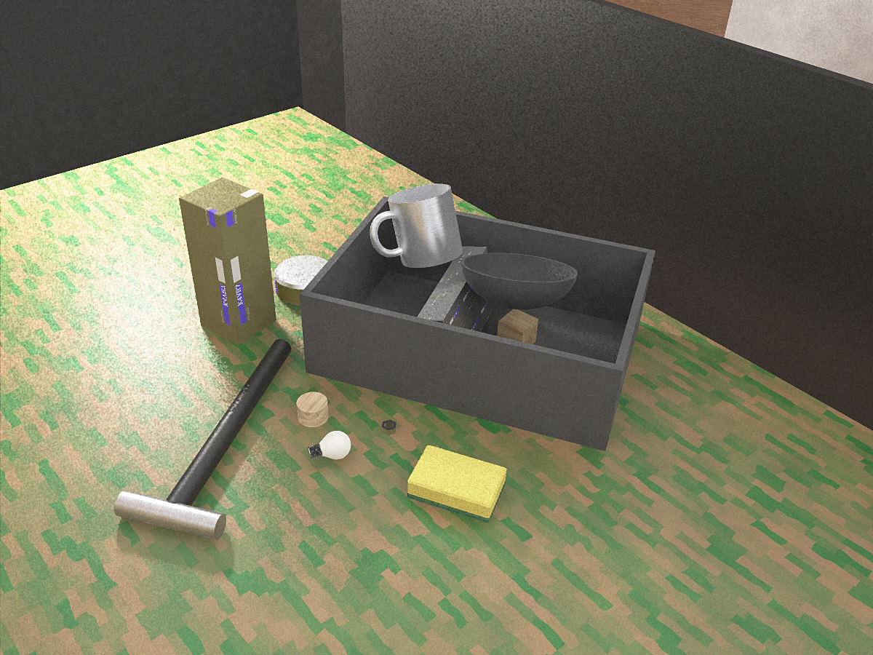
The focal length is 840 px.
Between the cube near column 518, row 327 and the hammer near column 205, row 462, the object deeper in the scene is the cube.
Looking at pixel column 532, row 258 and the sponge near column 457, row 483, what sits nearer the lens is the sponge near column 457, row 483.
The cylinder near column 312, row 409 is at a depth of 966 millimeters.
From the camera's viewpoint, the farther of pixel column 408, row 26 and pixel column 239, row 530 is pixel column 408, row 26.
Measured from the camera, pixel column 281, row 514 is 870 millimeters away.
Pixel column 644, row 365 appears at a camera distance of 1084 millimeters.
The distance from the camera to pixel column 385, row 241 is 1201 millimeters.
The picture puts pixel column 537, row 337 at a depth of 1120 millimeters.
